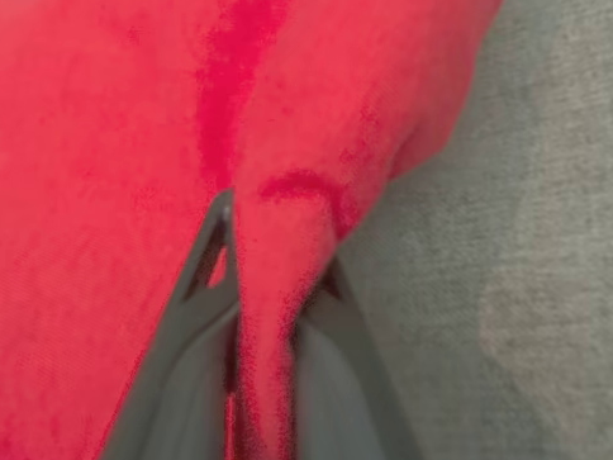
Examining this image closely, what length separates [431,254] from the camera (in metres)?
0.13

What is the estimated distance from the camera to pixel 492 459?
11.8 centimetres

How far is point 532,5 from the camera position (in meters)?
0.14

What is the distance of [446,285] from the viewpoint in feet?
0.42

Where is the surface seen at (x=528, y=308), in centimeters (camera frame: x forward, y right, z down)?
(12.0, 4.0, 1.4)

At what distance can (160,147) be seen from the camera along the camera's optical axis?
0.13 m

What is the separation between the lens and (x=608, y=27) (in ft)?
0.41

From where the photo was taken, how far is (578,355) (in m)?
0.12

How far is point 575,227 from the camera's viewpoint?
0.12 meters

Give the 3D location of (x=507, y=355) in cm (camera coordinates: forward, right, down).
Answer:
(12.0, 3.6, 2.2)

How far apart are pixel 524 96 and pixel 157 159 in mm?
78

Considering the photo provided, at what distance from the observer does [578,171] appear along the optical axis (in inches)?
4.81

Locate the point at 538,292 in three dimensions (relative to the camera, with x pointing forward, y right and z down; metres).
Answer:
(0.120, 0.042, 0.011)
